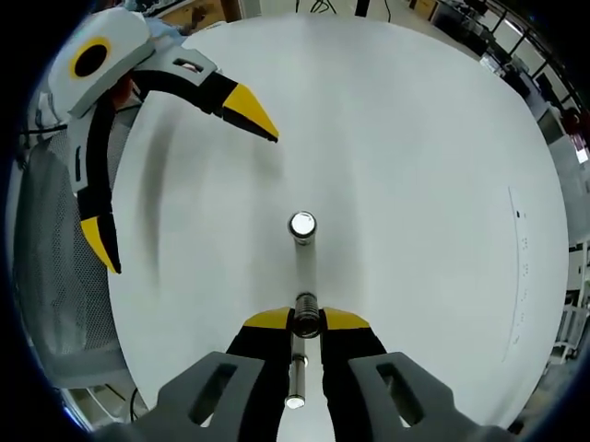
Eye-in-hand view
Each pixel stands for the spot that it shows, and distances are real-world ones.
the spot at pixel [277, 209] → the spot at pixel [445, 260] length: 0.165 m
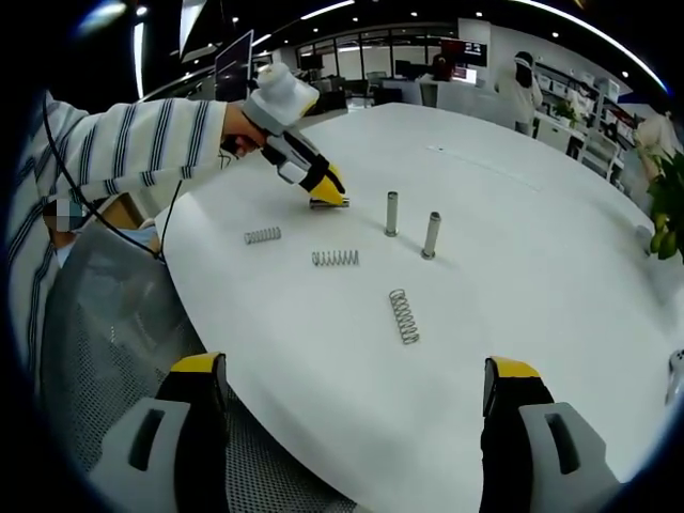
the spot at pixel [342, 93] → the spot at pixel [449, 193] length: 5.027 m
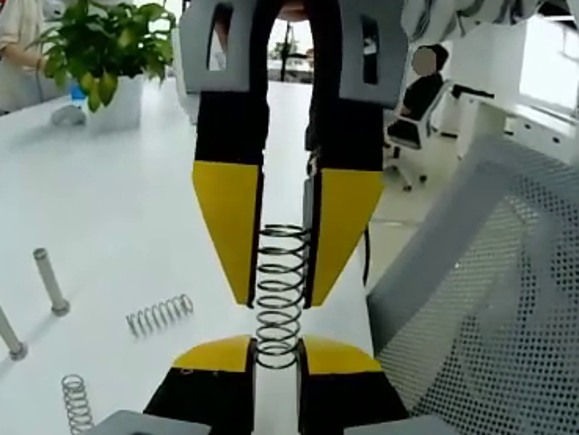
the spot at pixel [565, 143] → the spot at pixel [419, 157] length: 1.774 m
